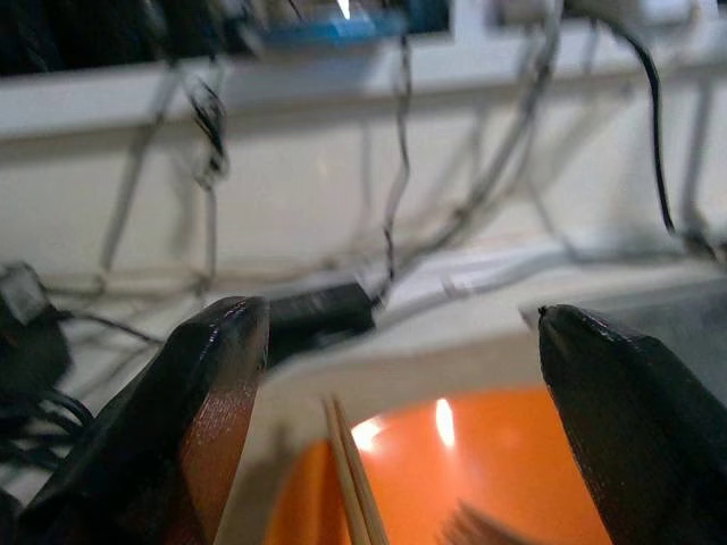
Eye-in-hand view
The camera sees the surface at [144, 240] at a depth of 40cm.
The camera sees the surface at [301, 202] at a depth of 40cm.
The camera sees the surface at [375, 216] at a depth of 42cm.
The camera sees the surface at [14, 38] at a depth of 36cm.
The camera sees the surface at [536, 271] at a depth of 46cm.
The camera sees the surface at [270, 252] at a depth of 42cm.
